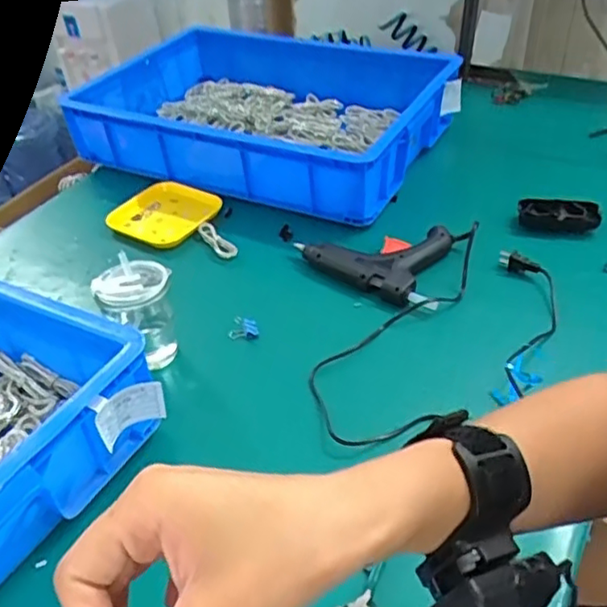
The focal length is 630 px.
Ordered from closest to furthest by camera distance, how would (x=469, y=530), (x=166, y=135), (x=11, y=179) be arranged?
(x=469, y=530) < (x=166, y=135) < (x=11, y=179)

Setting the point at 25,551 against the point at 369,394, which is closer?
the point at 25,551

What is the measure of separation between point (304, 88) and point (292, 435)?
2.112 feet

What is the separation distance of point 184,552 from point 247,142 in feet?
2.332

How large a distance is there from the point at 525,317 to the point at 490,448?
451 millimetres

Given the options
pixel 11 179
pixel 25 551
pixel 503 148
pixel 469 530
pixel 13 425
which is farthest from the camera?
pixel 11 179

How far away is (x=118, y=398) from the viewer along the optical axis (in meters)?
0.565

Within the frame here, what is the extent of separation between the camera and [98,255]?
2.812ft

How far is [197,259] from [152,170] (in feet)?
0.746

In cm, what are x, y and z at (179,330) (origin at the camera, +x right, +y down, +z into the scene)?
(-14.3, 3.1, 71.9)

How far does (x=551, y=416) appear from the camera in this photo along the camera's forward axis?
0.308 metres

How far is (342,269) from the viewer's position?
0.753 metres

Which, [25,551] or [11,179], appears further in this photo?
[11,179]

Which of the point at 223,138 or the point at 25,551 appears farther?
the point at 223,138

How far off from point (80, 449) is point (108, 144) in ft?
1.967

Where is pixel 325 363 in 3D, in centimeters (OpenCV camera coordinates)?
(2.4, 6.5, 68.0)

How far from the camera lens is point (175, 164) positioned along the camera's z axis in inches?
37.16

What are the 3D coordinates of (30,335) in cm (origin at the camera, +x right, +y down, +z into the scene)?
(-28.9, 3.4, 66.4)

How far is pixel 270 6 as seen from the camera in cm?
140.1

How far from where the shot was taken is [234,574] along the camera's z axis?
20.3 cm

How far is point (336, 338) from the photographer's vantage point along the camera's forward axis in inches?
27.32

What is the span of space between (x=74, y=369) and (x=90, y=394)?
0.123m

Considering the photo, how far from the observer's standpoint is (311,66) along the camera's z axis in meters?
1.044
